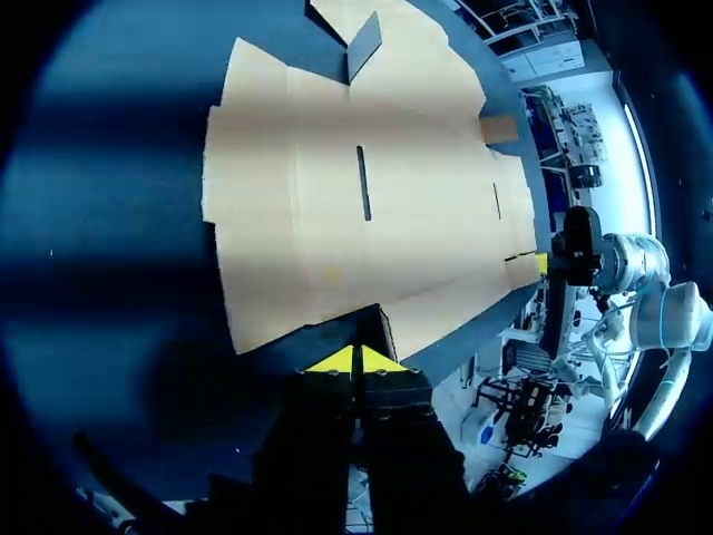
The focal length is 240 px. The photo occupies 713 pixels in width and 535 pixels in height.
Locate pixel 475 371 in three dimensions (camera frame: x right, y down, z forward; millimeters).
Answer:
(956, 903, 1607)

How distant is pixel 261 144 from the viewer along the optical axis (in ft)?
0.30

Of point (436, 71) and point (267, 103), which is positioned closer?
point (267, 103)

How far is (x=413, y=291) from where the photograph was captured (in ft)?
0.49

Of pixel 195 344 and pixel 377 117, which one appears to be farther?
pixel 377 117

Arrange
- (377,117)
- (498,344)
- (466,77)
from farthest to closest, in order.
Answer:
(498,344) > (466,77) > (377,117)

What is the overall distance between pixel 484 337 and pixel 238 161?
26.2 centimetres

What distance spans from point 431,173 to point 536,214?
37.7cm

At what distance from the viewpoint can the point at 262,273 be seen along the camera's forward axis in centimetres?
9.5

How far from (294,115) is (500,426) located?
177.68 inches

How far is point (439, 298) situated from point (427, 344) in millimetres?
35

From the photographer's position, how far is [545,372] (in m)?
1.23

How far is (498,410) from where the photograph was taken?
7.025 ft

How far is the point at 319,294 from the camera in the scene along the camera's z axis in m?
0.11

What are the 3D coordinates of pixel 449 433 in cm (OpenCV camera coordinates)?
(85.7, 161.4, 165.7)

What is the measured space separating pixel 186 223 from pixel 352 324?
3.73 inches

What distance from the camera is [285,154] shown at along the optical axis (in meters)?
0.10

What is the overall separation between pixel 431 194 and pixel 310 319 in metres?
0.12

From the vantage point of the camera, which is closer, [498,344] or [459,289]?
[459,289]

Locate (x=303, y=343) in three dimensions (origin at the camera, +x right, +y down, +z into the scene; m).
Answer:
(-0.026, 0.040, 0.107)

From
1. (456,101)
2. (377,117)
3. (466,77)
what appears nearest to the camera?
(377,117)

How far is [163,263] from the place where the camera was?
2.78 inches

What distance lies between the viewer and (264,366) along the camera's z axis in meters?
0.10
